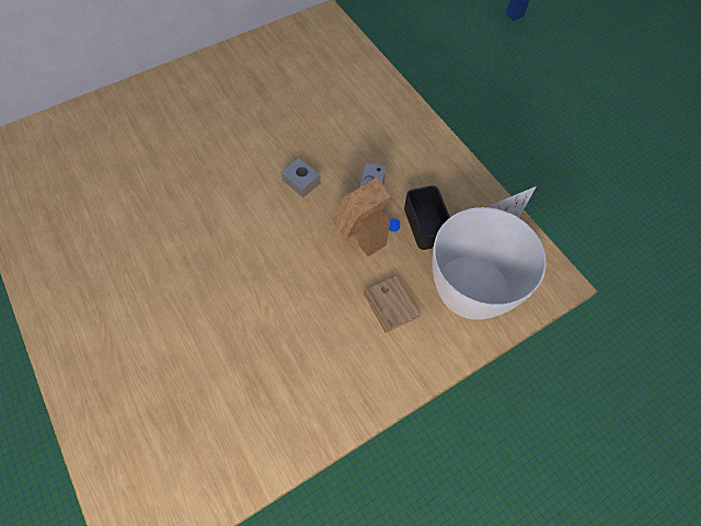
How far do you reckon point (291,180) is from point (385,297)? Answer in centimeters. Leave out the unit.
34.7
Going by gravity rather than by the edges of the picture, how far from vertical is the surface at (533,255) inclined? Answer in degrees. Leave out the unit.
7
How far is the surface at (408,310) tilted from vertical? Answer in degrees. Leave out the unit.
89
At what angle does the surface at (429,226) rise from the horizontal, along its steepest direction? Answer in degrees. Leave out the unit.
0
